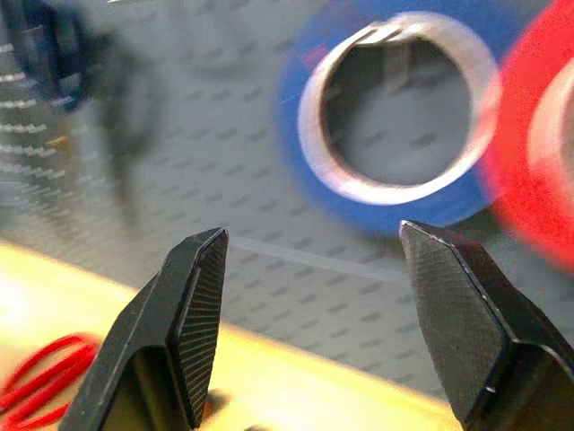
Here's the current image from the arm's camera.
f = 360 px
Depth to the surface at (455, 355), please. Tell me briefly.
Looking through the camera, the surface at (455, 355) is about 7.3cm away.

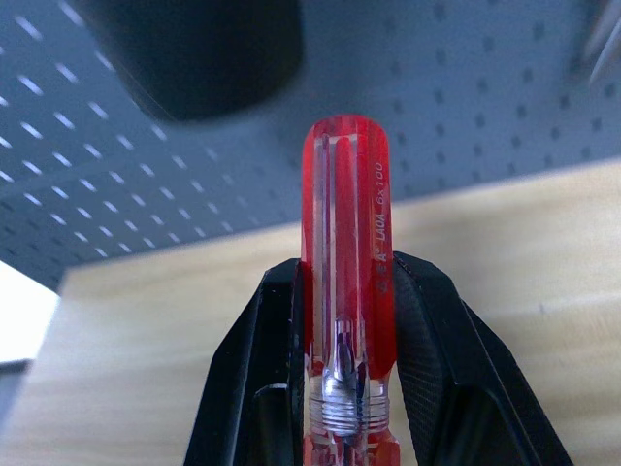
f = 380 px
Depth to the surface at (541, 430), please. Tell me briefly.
Looking through the camera, the surface at (541, 430) is about 5.5cm away.

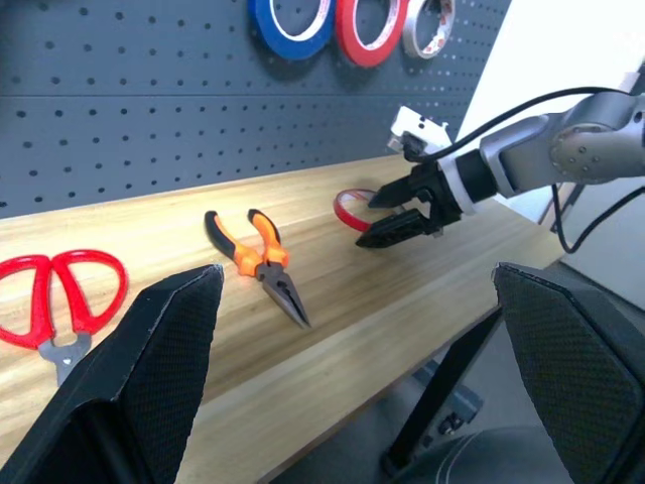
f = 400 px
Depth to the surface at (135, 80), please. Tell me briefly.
Looking through the camera, the surface at (135, 80) is about 33.4cm away.

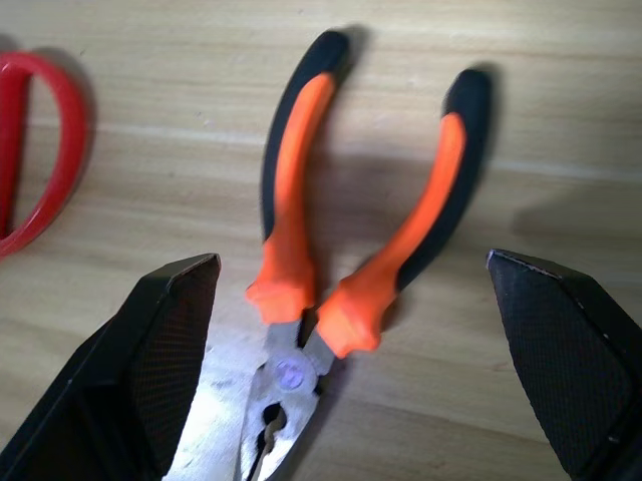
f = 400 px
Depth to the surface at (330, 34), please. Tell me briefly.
Looking through the camera, the surface at (330, 34) is about 12.9cm away.

